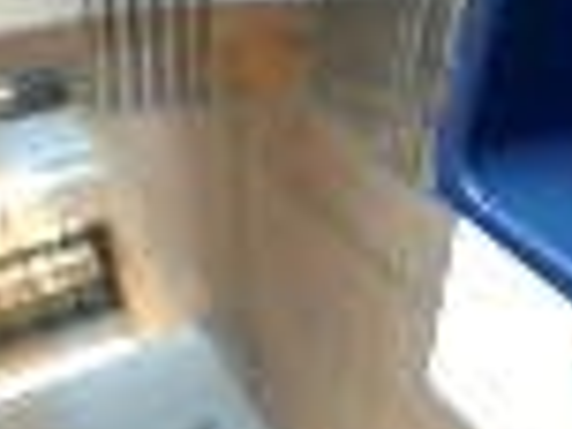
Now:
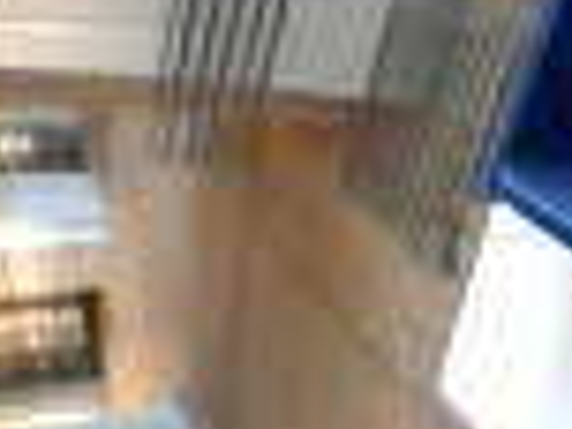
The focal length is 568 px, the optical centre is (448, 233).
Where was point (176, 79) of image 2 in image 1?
[107, 16]
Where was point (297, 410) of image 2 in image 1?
[313, 321]
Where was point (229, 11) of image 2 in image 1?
out of view
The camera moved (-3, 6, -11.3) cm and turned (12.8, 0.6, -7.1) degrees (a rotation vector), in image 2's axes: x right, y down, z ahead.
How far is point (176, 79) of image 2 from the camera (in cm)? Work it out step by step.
Match in image 1: (107, 16)
Lens distortion: too large to triangulate
Depth by eye: about 116.0 cm
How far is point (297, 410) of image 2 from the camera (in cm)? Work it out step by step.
Match in image 1: (313, 321)
Lens distortion: too large to triangulate
Depth by eye: about 247.7 cm
